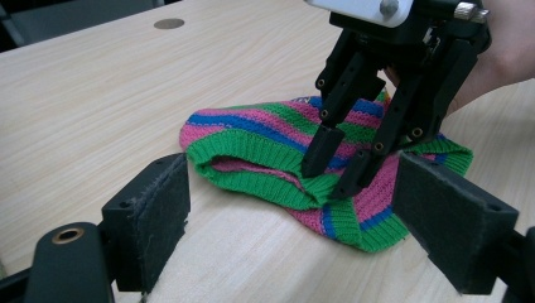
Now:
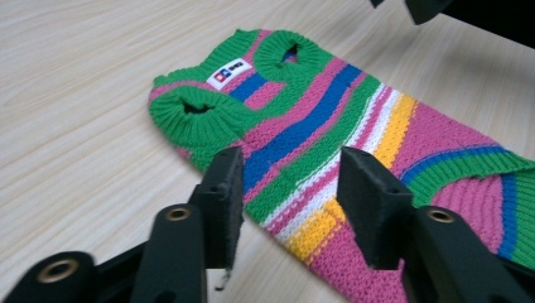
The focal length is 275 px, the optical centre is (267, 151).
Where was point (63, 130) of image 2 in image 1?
[137, 92]
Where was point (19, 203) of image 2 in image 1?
[115, 122]
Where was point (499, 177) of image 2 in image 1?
hidden
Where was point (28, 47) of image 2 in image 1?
[115, 55]
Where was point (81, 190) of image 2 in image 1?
[147, 117]
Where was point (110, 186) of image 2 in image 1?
[163, 115]
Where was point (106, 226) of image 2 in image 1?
[161, 131]
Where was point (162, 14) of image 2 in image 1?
[195, 35]
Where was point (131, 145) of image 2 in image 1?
[176, 98]
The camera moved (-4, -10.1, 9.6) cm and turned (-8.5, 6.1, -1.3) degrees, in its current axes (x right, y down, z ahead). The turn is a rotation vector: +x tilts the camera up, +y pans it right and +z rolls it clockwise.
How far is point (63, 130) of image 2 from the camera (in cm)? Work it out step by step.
Same point in image 1: (137, 92)
Lens distortion: small
With the camera's turn undone = (137, 92) rotated by (8.5, -6.1, 1.3) degrees = (94, 39)
Shift in y = 39 − 130 = -91 px
Pixels from centre = 39 − 151 = -112 px
Depth = (focal length × move down − pixels from centre × move ahead) ÷ shift = (275 × (-10.1) − (-112) × 9.6) ÷ (-91) = (-2777.5 − (-1075.2)) ÷ (-91) = -1702.3 ÷ (-91) = 18.7 cm
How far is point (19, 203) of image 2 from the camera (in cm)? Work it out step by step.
Same point in image 1: (115, 122)
Lens distortion: small
With the camera's turn undone = (115, 122) rotated by (8.5, -6.1, 1.3) degrees = (70, 72)
Shift in y = 72 − 203 = -131 px
Pixels from centre = 72 − 151 = -79 px
Depth = (focal length × move down − pixels from centre × move ahead) ÷ shift = (275 × (-10.1) − (-79) × 9.6) ÷ (-131) = (-2777.5 − (-758.4)) ÷ (-131) = -2019.1 ÷ (-131) = 15.4 cm
